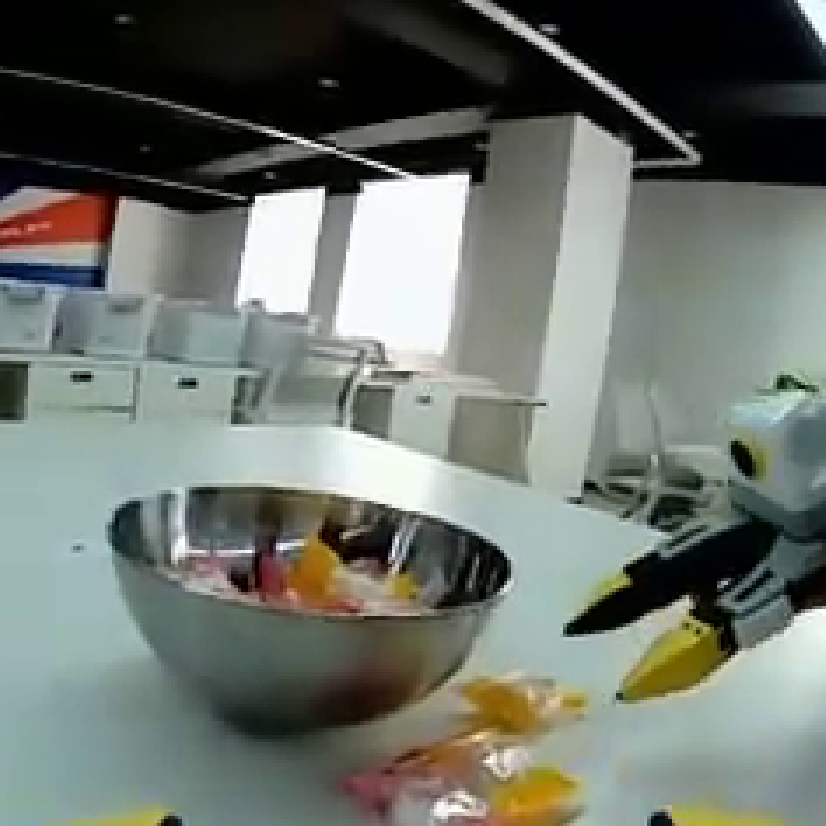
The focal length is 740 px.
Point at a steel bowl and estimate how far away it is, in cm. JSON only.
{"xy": [295, 670], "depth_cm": 27.9}
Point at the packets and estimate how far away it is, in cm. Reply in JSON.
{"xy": [463, 810], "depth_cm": 26.9}
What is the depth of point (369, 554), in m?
0.428
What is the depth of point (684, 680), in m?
0.345
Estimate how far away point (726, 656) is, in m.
0.346
